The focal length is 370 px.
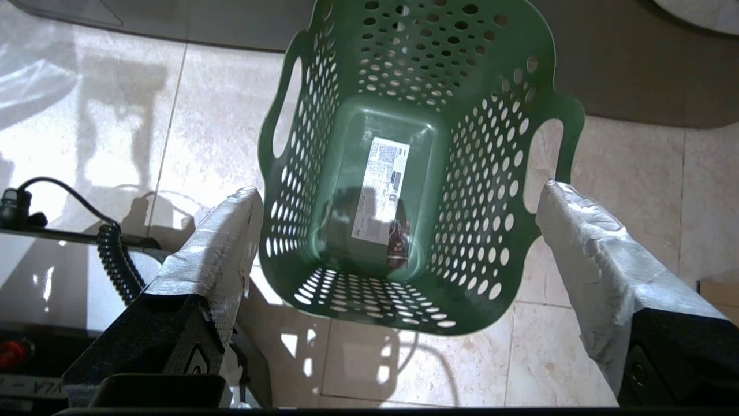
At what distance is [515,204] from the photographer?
1.369ft

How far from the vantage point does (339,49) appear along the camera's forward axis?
0.519 metres

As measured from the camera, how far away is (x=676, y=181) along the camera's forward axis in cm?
75.2

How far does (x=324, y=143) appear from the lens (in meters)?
0.633

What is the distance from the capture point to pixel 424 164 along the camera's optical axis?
0.714m

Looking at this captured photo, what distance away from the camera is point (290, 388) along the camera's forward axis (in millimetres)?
641

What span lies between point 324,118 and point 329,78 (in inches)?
2.35

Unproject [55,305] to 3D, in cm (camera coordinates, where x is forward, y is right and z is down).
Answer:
(38.8, -33.1, 10.1)

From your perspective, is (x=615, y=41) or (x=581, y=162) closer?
(x=615, y=41)

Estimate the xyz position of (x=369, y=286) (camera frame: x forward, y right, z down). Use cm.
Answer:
(55.6, -0.3, 11.4)

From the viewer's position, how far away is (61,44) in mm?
665

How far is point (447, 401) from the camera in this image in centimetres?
66.0

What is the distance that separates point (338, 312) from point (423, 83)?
0.407 meters

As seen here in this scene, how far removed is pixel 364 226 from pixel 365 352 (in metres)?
0.223

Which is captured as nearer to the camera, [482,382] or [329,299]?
[329,299]

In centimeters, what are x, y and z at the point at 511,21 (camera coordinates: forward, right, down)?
(43.0, 16.3, -21.9)

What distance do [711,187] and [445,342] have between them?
2.093 ft

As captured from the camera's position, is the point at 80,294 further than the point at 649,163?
No

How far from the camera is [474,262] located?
49.5 centimetres

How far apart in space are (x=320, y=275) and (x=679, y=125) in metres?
0.770

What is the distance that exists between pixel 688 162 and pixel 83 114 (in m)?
1.170
